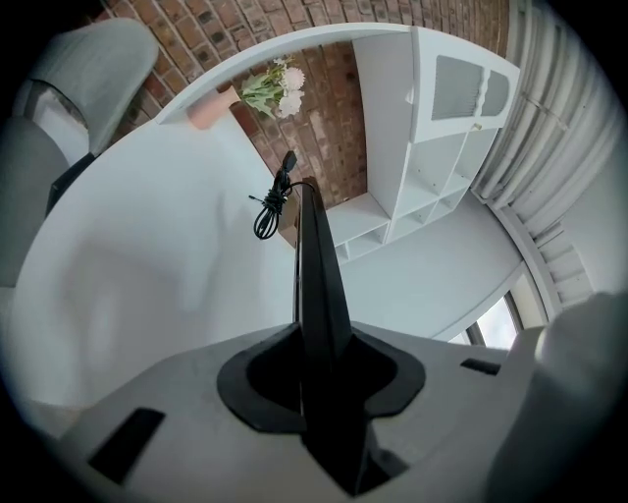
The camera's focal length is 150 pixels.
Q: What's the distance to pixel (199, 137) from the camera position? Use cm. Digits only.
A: 26.5
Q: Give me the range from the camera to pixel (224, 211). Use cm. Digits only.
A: 33.9
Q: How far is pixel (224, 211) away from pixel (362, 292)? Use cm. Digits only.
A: 109.6
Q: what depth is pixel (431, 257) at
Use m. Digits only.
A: 1.095
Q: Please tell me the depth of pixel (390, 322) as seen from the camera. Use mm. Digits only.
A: 1014
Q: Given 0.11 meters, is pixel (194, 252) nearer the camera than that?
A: no
